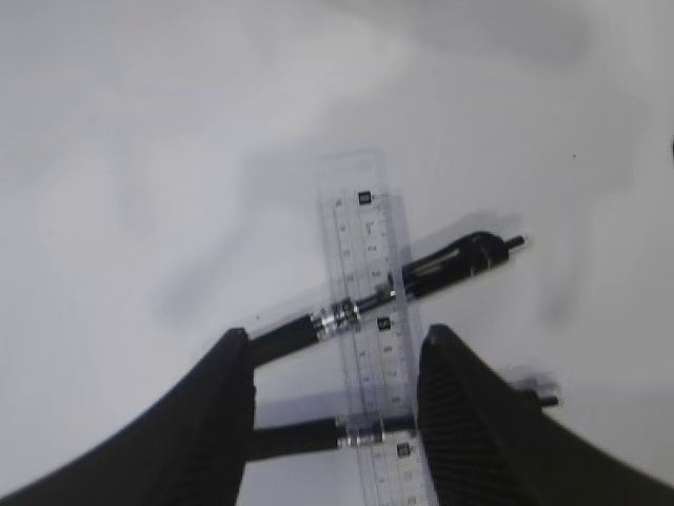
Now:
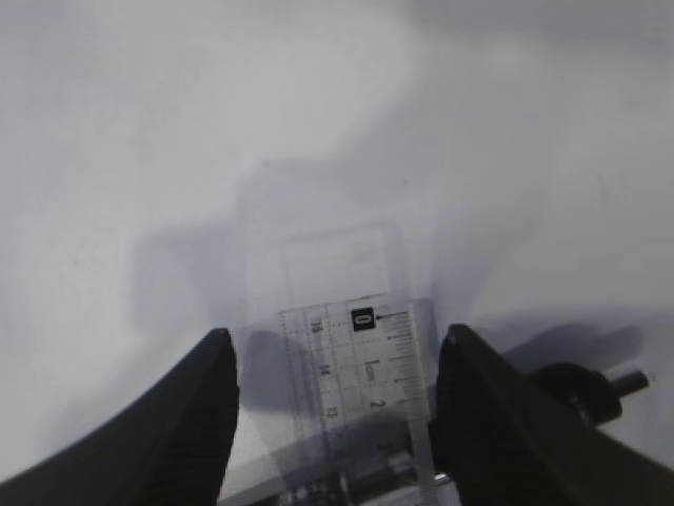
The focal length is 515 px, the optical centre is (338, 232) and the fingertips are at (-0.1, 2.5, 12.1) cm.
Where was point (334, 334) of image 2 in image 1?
[348, 206]
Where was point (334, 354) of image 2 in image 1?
[348, 218]
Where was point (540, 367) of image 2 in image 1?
[466, 234]
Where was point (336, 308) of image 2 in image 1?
[349, 190]
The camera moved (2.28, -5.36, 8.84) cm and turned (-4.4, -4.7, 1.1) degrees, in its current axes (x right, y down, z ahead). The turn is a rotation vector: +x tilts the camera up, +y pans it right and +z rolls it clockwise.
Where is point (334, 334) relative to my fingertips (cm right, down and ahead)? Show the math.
Match in image 1: (348, 206)
Lens distortion: small
With the camera's turn undone = (348, 206) rotated by (4.4, 4.7, -1.1) degrees = (390, 165)
Parallax in y = 165 - 334 = -169 px
Pixels from centre = 165 - 232 = -67 px
Depth = (focal length · move down - pixels from centre · move ahead) / parallax = (515 · (-5.36) - (-67) · 8.84) / (-169) = (-2760.4 - (-592.28)) / (-169) = -2168.12 / (-169) = 12.8 cm
Right of the camera = (x - centre x) · depth / focal length = (334 - 338) · 12.8 / 515 = -0.1 cm
Down from the camera = (y - centre y) · depth / focal length = (334 - 232) · 12.8 / 515 = 2.5 cm
From the fingertips = (right, down, depth) - fingertips = (-0.1, 2.5, 12.8) - (-0.1, 2.5, 12.1) = (0.0, 0.0, 0.7) cm
Is that point where the fingertips would close? maybe
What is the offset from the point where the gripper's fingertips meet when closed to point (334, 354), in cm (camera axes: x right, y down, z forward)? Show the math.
Match in image 1: (348, 218)
Lens distortion: small
With the camera's turn undone = (348, 218) rotated by (4.4, 4.7, -1.1) degrees = (390, 177)
Parallax in y = 177 - 354 = -177 px
Pixels from centre = 177 - 232 = -55 px
Depth = (focal length · move down - pixels from centre · move ahead) / parallax = (515 · (-5.36) - (-55) · 8.84) / (-177) = (-2760.4 - (-486.2)) / (-177) = -2274.2 / (-177) = 12.8 cm
Right of the camera = (x - centre x) · depth / focal length = (334 - 338) · 12.8 / 515 = -0.1 cm
Down from the camera = (y - centre y) · depth / focal length = (354 - 232) · 12.8 / 515 = 3.0 cm
From the fingertips = (right, down, depth) - fingertips = (-0.1, 3.0, 12.8) - (-0.1, 2.5, 12.1) = (0.0, 0.5, 0.7) cm
Is that point where the fingertips would close? yes
